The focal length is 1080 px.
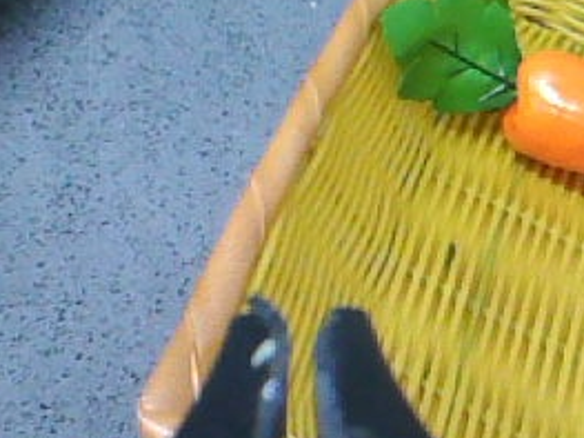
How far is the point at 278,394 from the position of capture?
3.75 inches

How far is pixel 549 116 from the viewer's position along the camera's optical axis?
1.244 feet

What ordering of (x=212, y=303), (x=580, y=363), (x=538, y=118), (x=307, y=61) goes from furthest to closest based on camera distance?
1. (x=307, y=61)
2. (x=538, y=118)
3. (x=580, y=363)
4. (x=212, y=303)

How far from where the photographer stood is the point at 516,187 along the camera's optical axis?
39.7 centimetres

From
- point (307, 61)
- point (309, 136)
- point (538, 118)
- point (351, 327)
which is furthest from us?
point (307, 61)

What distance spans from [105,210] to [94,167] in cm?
2.0

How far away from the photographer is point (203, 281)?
0.30 metres

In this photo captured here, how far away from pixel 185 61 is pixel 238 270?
0.521ft

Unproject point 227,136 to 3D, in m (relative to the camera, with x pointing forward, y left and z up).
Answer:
(0.414, 0.025, 0.031)

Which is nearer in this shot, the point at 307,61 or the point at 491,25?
the point at 491,25

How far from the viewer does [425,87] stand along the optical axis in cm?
38.7

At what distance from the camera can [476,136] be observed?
1.346ft

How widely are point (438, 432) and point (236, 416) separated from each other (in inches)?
10.03

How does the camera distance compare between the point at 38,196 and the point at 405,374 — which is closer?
the point at 405,374

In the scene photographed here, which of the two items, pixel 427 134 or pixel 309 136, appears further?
pixel 427 134

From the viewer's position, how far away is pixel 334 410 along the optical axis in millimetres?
92

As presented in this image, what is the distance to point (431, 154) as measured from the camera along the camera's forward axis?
1.310 ft

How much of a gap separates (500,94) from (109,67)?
155 mm

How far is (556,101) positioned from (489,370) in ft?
0.32

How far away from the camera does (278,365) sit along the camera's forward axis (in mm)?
100

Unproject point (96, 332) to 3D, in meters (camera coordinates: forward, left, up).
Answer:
(0.361, 0.064, -0.036)

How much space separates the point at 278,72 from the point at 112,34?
72mm

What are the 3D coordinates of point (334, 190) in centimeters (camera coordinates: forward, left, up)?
(34.5, -1.3, 0.9)
